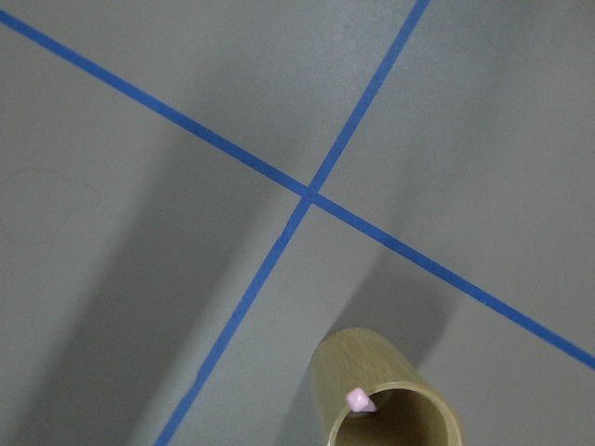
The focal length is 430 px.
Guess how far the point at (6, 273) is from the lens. 36.1 centimetres
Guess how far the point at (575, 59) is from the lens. 38.1 centimetres
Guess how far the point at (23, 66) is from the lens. 36.4 centimetres
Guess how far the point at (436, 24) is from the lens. 37.7 centimetres
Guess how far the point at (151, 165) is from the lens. 36.6 centimetres
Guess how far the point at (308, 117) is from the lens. 37.2 centimetres
